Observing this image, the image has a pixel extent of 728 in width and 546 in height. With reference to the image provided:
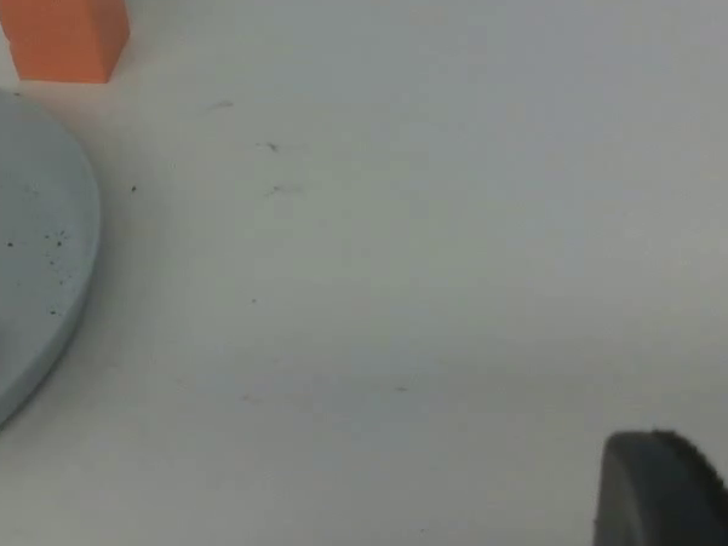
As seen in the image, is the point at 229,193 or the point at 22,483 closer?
the point at 22,483

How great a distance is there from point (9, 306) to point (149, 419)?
0.061 m

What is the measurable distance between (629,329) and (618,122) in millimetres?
92

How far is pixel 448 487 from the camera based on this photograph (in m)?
0.274

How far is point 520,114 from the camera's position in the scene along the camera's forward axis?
14.86 inches

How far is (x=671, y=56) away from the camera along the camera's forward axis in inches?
15.62

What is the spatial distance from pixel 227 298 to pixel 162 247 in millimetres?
31

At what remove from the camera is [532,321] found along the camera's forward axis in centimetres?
31.2

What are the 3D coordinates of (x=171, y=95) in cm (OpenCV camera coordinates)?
(-7.0, -6.5, 39.4)

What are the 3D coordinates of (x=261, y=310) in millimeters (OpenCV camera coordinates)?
(-30, 11, 317)

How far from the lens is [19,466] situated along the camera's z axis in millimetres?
281

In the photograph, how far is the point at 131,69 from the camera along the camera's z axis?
0.406 m

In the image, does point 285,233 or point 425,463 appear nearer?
point 425,463

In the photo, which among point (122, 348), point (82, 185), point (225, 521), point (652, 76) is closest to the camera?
point (225, 521)

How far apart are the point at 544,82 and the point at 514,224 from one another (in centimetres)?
7.4

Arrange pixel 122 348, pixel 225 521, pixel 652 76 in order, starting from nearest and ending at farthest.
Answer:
pixel 225 521 < pixel 122 348 < pixel 652 76

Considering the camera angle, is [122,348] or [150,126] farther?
[150,126]

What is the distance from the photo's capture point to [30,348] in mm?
305

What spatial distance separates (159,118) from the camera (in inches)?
15.13

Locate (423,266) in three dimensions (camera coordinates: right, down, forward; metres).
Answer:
(0.017, -0.002, 0.327)

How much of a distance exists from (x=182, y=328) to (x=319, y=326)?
1.55 inches

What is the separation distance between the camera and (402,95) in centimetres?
38.8

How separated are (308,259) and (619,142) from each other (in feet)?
0.367
